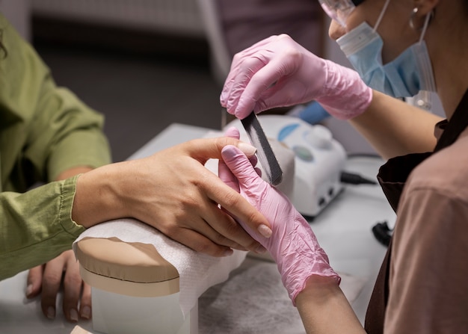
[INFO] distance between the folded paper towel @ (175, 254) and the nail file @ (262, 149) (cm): 16.6
